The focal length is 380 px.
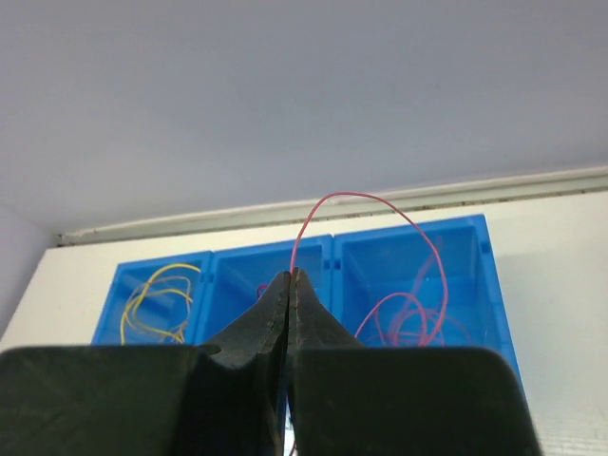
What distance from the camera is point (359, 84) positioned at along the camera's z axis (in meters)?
0.394

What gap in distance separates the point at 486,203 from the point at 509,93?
15.9 centimetres

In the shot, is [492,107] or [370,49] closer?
[370,49]

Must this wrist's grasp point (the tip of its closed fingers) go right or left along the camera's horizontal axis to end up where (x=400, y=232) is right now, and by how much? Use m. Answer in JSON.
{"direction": "right", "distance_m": 0.100}

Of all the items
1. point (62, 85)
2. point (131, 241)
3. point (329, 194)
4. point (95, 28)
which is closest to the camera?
point (95, 28)

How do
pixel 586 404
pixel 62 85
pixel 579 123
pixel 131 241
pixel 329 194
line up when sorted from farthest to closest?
pixel 131 241 → pixel 329 194 → pixel 62 85 → pixel 579 123 → pixel 586 404

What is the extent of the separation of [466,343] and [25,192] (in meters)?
0.774

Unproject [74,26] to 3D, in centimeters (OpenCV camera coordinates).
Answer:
(-23.3, -20.6, 37.4)

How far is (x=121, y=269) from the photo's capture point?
495 mm

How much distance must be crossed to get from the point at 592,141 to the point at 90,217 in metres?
0.820

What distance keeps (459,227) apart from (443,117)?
0.139m

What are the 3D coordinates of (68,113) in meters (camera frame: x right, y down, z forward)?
(-0.311, -0.154, 0.487)

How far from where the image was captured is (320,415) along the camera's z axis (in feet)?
0.099

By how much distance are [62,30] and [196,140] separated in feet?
0.592

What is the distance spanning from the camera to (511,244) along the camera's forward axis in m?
0.442

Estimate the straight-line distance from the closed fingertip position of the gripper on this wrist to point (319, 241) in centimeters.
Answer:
25.5

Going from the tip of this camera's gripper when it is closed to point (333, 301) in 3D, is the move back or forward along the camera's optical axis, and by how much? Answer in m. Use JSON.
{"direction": "forward", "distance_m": 0.215}

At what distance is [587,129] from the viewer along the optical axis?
408mm

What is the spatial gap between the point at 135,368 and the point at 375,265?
40.3 cm

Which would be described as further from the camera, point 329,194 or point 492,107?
point 329,194

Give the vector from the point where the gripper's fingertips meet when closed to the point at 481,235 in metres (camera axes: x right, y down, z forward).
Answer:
(0.167, -0.015, 0.196)

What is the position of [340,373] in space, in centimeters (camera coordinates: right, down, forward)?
(0.3, 1.2, 3.2)

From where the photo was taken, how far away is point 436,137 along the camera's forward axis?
1.466 ft

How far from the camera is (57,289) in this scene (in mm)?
691

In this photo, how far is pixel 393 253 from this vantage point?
1.310 feet

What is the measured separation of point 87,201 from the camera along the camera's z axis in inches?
27.08

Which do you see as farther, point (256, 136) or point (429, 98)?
point (256, 136)
